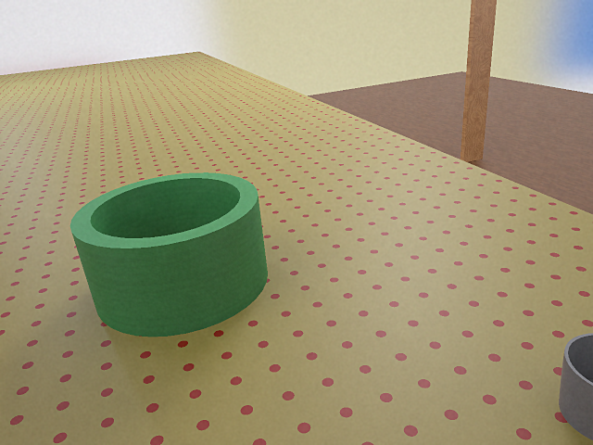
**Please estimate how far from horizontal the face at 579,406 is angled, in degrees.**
86

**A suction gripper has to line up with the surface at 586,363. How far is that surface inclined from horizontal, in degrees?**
86

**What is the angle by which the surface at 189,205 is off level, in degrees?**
90

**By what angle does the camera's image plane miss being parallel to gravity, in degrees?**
26

